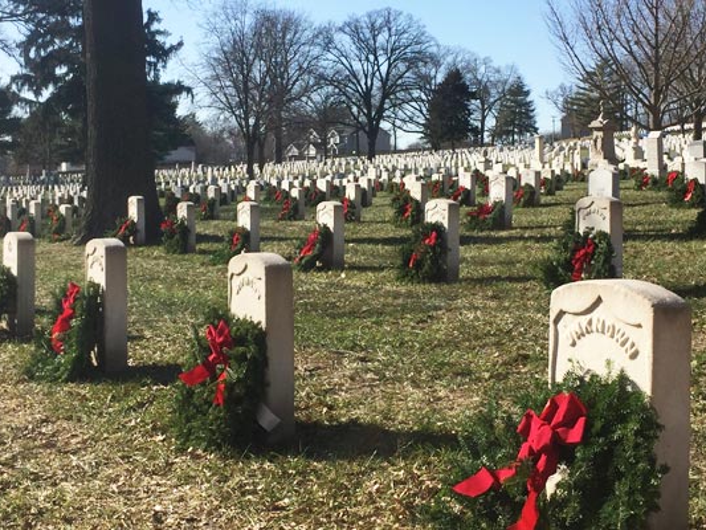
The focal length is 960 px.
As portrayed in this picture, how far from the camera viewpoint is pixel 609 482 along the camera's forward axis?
3.45 meters

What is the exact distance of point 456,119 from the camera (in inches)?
2764

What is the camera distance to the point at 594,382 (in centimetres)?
363

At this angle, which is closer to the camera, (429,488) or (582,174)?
(429,488)

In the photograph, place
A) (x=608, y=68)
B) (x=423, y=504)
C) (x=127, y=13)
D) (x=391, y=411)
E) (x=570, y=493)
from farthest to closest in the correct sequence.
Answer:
(x=608, y=68) → (x=127, y=13) → (x=391, y=411) → (x=423, y=504) → (x=570, y=493)

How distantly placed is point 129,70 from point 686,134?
38185mm

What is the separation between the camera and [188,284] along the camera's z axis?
41.4 feet

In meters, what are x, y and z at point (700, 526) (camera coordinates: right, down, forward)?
(1.43, 1.08, 3.95)

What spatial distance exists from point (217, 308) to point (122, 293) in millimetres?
1933

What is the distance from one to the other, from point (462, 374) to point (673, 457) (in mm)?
3290

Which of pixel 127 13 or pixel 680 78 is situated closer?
pixel 127 13

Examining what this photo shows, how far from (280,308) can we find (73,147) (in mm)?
37791

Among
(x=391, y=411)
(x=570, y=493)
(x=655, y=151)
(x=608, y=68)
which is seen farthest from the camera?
(x=608, y=68)

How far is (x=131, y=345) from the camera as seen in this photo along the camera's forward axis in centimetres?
868

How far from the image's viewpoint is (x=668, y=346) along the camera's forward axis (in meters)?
3.46

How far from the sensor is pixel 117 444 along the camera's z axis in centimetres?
584

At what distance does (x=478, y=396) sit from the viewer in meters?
6.17

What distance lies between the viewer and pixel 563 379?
12.4ft

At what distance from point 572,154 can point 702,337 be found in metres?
29.8

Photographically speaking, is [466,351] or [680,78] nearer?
[466,351]

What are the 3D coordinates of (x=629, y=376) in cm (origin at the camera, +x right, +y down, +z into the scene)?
(103, 42, 357)

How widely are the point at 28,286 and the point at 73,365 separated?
199cm

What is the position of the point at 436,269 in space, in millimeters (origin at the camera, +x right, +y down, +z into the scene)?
(985, 55, 11299)
